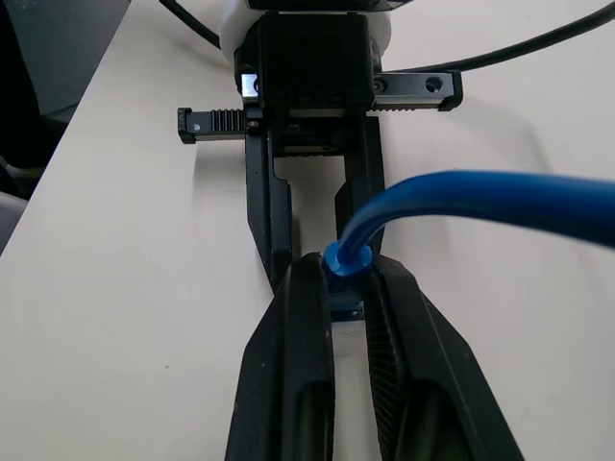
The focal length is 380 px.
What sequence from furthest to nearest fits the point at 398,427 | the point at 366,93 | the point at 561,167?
1. the point at 561,167
2. the point at 366,93
3. the point at 398,427

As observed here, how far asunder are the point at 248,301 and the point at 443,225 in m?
0.10

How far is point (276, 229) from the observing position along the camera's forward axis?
0.423ft

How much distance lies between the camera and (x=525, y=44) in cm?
16.8

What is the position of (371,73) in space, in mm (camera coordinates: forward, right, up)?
(120, 22, 51)

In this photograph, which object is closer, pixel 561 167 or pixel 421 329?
pixel 421 329

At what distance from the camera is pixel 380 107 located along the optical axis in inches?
5.54

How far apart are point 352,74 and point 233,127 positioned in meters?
0.05

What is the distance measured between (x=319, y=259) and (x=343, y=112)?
0.06m

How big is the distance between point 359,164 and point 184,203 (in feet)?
0.26

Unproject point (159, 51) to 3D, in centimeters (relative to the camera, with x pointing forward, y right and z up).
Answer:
(20.3, -7.8, 9.8)

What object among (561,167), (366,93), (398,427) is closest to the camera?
(398,427)

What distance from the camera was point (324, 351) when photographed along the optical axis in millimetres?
63

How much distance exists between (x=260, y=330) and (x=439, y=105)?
0.385 feet

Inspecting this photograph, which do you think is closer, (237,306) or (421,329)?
(421,329)

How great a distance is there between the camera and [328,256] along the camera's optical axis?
8.3 cm

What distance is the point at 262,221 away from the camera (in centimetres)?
13.0

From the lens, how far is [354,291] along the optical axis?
88 mm

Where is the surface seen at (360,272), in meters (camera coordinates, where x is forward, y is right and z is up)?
(0.082, 0.013, -0.009)

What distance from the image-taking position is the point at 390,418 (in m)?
0.07

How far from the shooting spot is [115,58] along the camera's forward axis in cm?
19.9

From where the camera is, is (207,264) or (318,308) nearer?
(318,308)

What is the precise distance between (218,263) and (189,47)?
12.8cm
